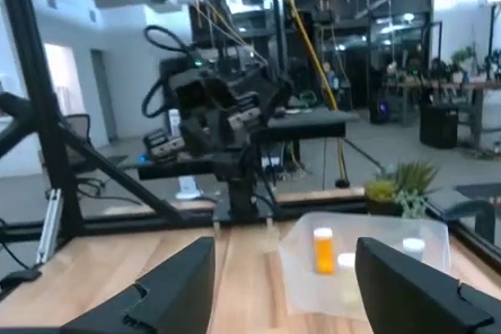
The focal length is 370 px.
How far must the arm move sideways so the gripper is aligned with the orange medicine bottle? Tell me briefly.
Looks like 3.3 in to the right.
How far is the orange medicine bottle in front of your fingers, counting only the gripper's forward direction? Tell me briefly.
Around 14.7 in to go.
